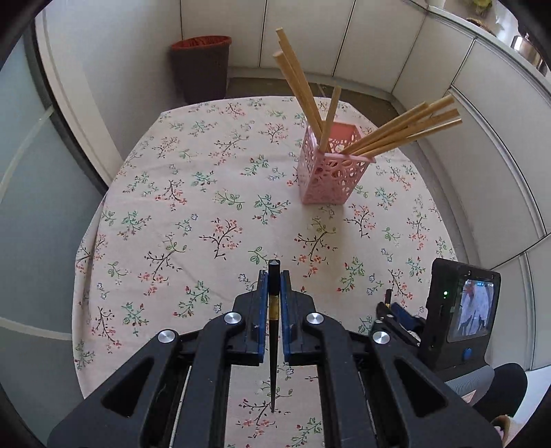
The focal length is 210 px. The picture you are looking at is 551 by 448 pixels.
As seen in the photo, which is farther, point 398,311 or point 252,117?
point 252,117

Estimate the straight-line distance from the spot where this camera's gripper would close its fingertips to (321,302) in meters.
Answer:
0.138

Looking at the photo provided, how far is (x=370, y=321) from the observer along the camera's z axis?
0.235 m

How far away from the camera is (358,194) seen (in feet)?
1.064

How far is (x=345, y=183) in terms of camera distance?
0.264 metres

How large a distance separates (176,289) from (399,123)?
0.307m

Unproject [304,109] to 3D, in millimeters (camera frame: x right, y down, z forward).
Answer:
(36, -146, 236)

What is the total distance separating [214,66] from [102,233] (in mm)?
772

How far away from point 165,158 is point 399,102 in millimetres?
1270

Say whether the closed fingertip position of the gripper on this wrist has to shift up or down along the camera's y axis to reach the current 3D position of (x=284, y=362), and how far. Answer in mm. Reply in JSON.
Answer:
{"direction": "down", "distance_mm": 120}

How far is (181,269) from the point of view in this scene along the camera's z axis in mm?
240

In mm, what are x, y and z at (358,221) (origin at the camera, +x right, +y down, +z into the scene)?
(124, -6, 301)

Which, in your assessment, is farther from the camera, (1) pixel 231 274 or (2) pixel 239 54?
(2) pixel 239 54

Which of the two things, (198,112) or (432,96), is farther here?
(432,96)

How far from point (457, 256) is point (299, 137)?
77.4 centimetres

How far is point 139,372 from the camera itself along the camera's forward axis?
4.4cm

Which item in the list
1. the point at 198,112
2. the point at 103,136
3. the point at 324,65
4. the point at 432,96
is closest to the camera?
the point at 103,136

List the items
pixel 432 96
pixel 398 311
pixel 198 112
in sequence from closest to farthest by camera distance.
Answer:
pixel 398 311, pixel 198 112, pixel 432 96

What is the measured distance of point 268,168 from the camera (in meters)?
0.330

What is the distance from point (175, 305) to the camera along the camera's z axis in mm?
219

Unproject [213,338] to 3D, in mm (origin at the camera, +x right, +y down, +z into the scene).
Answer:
(-21, 38, 62)

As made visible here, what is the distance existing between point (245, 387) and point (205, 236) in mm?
193

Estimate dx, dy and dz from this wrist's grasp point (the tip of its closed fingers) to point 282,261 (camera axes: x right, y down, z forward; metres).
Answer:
(0.009, 0.010, 0.131)

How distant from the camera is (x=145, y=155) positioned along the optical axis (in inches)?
12.65

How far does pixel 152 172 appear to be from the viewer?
305 mm

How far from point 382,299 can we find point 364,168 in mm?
174

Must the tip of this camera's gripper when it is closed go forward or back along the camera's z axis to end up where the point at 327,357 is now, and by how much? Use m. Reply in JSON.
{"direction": "back", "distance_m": 0.076}
